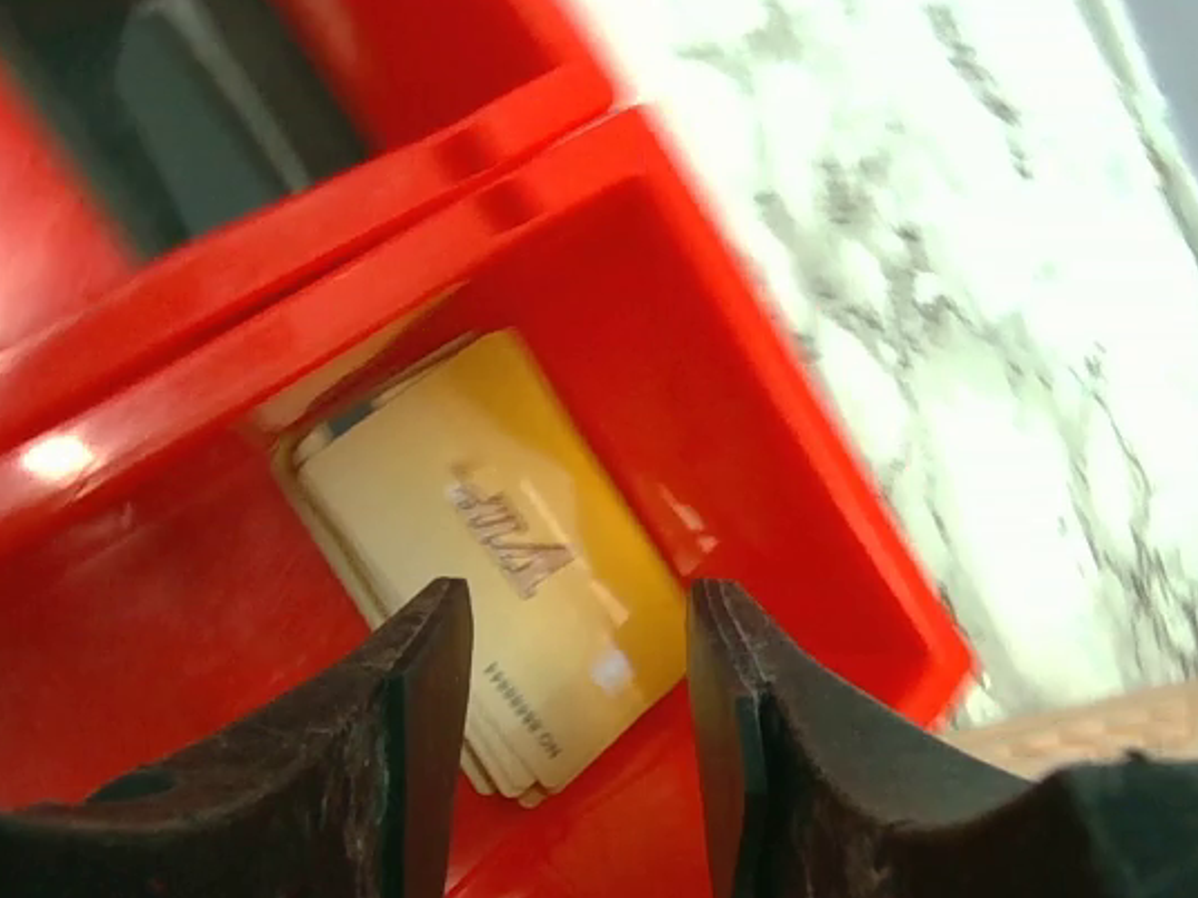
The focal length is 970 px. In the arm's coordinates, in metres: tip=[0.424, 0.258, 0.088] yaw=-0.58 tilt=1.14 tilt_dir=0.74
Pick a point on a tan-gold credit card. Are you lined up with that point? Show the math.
Tan-gold credit card: at (457, 488)
Spot straight below the gripper: (438, 619)
Offset right in the picture ≈ 0.000 m
Offset up in the picture ≈ 0.027 m
Picture right, in the arm's axes = (cos(yaw), sin(yaw)) = (cos(-0.58), sin(-0.58)) = (0.836, -0.548)
Picture up, in the arm's axes = (-sin(yaw), cos(yaw)) = (0.548, 0.836)
Move = offset right × picture right + offset up × picture up = 0.000 × (0.836, -0.548) + 0.027 × (0.548, 0.836) = (0.015, 0.023) m
Goal = tip + move = (0.424, 0.258) + (0.015, 0.023) = (0.439, 0.281) m
Length of the move = √(0.015² + 0.023²) = 0.027 m
Lined up (within 0.02 m)? 0.027 ≥ 0.02, so no
